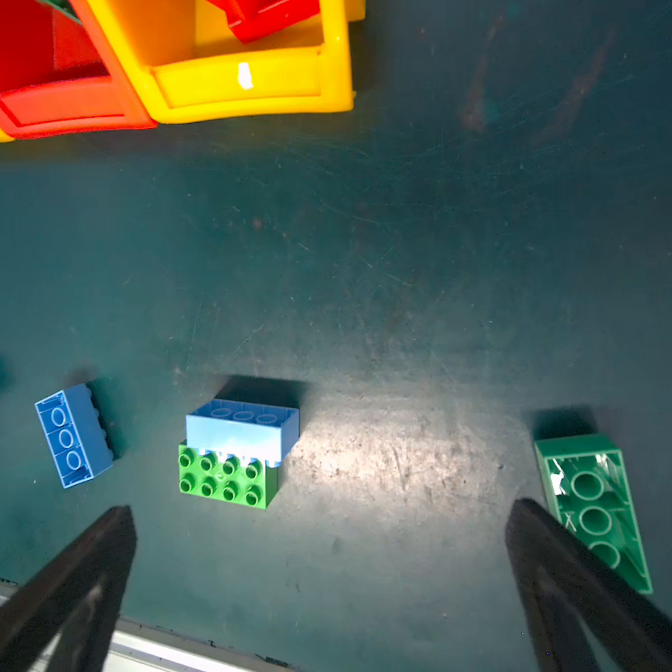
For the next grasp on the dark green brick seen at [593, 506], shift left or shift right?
right

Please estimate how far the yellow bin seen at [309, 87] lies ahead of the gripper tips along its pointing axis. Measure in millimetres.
154 mm

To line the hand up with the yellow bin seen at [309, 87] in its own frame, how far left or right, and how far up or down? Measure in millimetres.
right 5 mm; up 97 mm

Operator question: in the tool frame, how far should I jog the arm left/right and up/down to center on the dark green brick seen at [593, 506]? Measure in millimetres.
right 135 mm; down 65 mm

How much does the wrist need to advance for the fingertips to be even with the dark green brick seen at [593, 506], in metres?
0.055 m

